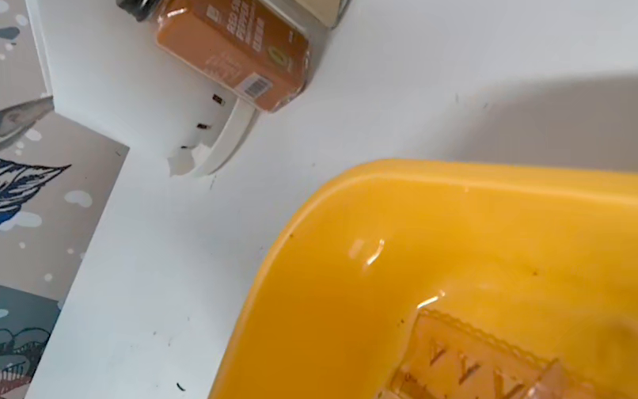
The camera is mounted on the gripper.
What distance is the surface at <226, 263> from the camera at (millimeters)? 339 mm from the camera.
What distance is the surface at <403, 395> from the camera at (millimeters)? 181 mm from the camera.
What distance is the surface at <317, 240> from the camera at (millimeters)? 164 mm from the camera.
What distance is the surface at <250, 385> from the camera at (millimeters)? 167 mm from the camera.
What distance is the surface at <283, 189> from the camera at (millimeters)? 318 mm from the camera.
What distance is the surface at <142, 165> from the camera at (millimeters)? 535 mm from the camera.
